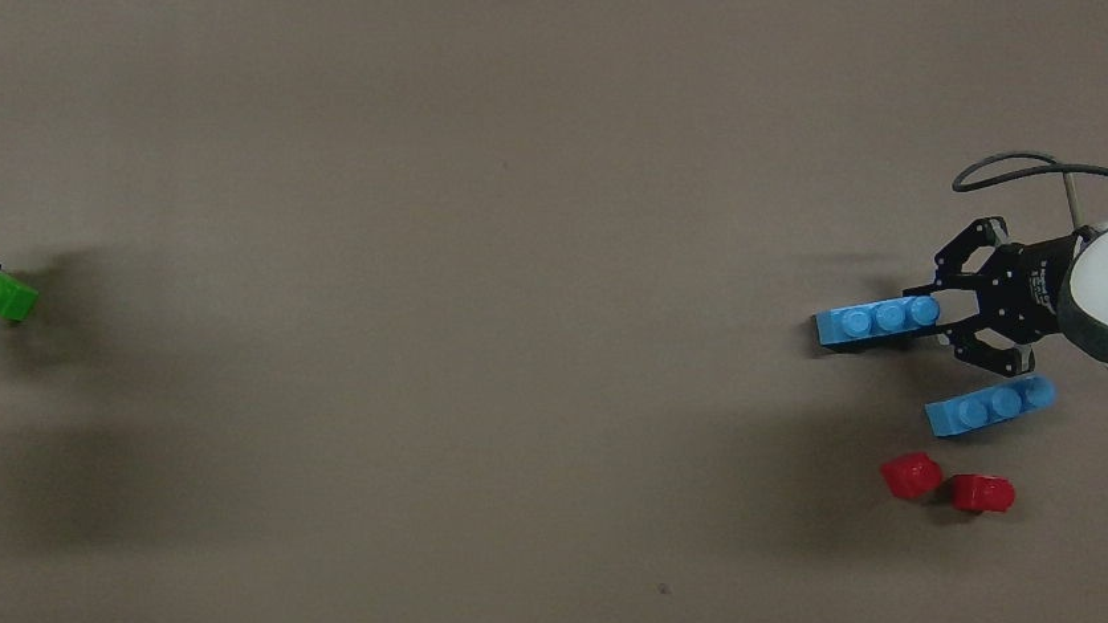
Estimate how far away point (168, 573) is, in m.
0.838
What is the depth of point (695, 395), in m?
0.852
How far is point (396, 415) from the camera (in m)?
0.851
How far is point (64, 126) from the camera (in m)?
0.882
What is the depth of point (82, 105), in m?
0.885
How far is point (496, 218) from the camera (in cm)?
87.5
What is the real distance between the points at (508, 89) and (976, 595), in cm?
64.8
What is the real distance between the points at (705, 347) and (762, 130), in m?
0.223
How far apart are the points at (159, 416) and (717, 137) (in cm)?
59.6
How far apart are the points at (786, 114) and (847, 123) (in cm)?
6.0
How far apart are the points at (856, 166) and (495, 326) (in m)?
0.385
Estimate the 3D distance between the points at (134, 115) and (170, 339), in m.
0.224
